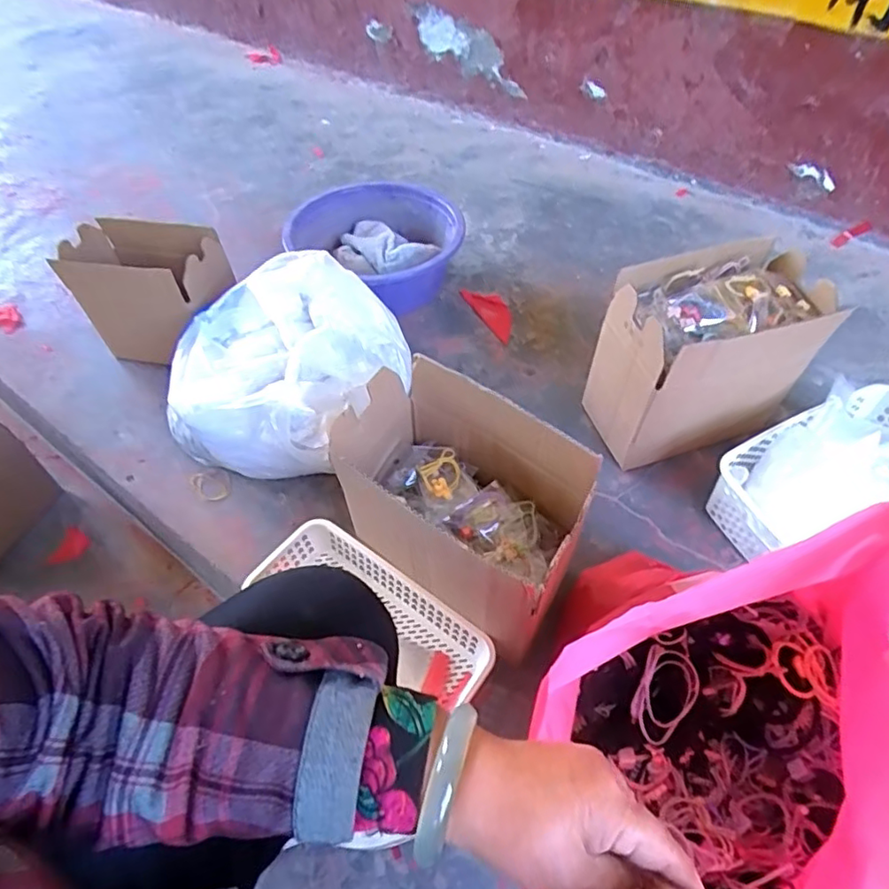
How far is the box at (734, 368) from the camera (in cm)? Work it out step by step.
Opposite edges: (582, 396), (850, 310)
Physical size ≈ 35.6 cm
Size in the image = √((850 − 582)² + (396 − 310)²) = 281 px
Focal length ≈ 580 px
Distance = focal length × physical size / size in the image = 580 × 35.6 / 281 = 73.5 cm
